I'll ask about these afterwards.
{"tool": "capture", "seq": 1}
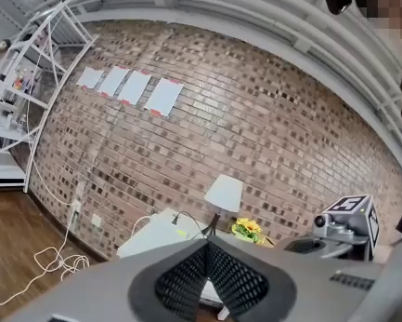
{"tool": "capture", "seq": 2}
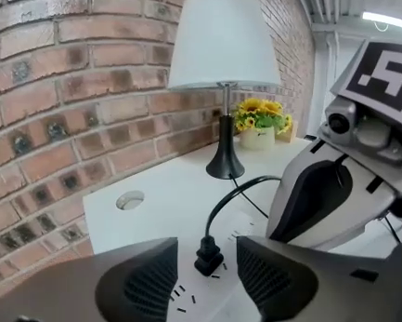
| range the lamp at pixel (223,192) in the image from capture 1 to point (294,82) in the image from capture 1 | 45.6 in. |
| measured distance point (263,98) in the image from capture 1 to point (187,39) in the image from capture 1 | 34.5 in. |
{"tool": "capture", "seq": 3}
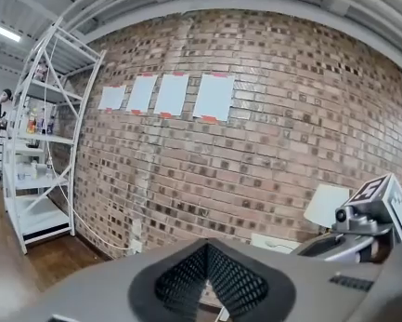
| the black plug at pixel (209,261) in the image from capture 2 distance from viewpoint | 4.1 in. |
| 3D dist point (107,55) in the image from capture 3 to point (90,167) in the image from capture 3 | 44.5 in. |
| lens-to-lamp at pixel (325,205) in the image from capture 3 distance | 17.4 in. |
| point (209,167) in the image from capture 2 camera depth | 13.3 in. |
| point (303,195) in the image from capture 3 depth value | 25.4 in. |
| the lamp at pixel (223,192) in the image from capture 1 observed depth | 27.5 in. |
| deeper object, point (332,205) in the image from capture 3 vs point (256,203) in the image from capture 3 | Point (256,203) in the image from capture 3. |
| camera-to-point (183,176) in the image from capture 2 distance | 12.6 in. |
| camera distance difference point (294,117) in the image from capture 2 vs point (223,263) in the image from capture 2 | 52.0 in. |
